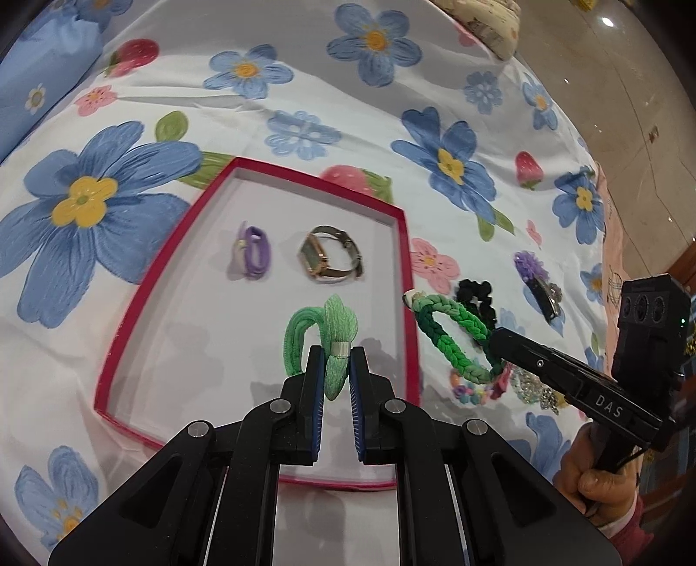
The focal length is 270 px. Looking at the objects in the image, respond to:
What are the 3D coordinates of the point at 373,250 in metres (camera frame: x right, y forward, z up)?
(0.041, 0.291, 0.040)

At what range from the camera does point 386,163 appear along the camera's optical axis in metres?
0.383

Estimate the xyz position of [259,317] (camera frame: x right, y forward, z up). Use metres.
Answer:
(-0.059, 0.204, -0.024)

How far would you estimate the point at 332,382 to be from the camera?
0.113 m

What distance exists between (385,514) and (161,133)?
0.451 meters

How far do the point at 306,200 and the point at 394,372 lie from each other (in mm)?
210

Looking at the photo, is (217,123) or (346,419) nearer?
(346,419)

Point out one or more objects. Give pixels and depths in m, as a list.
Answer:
- floral sheet (348, 109): 0.395 m

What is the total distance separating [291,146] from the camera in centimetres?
34.6

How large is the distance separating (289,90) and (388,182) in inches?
8.96

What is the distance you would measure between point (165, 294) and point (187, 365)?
0.197 ft

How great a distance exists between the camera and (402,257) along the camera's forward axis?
0.907 ft

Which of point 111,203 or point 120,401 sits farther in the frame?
point 111,203

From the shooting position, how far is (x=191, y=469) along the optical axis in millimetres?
49

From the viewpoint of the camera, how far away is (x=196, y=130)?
277 millimetres

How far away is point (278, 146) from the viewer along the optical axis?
338 millimetres

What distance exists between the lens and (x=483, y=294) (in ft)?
0.926
